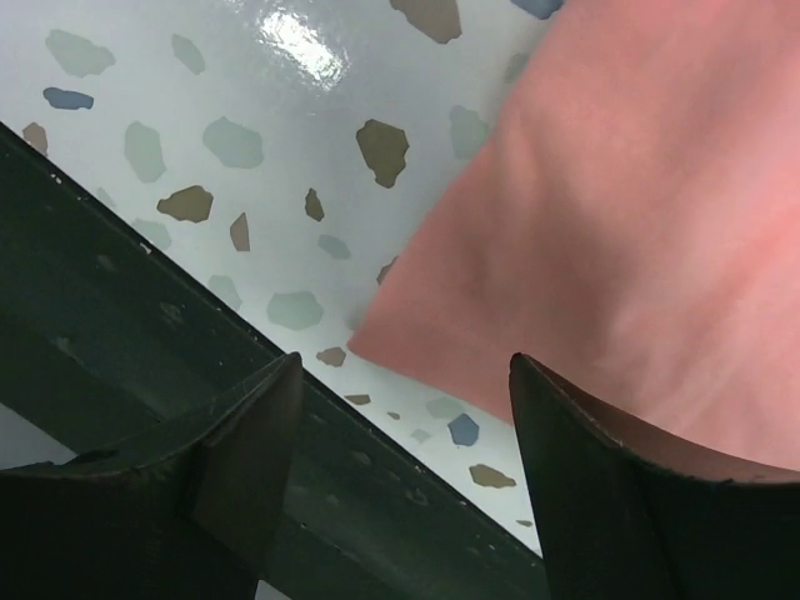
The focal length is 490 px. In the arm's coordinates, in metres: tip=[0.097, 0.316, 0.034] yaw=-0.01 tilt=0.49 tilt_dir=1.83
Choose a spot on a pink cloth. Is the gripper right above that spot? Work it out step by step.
Pink cloth: at (615, 243)
Going straight down, the gripper lands at: (415, 332)
Offset right in the image ≈ 0.062 m
Offset up in the image ≈ 0.035 m
Image right, in the arm's axes = (cos(yaw), sin(yaw)) = (cos(-0.01), sin(-0.01)) = (1.000, -0.010)
Image up, in the arm's axes = (-sin(yaw), cos(yaw)) = (0.010, 1.000)
Move = offset right × image right + offset up × image up = 0.062 × (1.000, -0.010) + 0.035 × (0.010, 1.000) = (0.062, 0.034) m
New position = tip + move = (0.097, 0.316) + (0.062, 0.034) = (0.159, 0.350) m
Length of the move = √(0.062² + 0.034²) = 0.071 m
Lined up (within 0.02 m)? 0.071 ≥ 0.02, so no
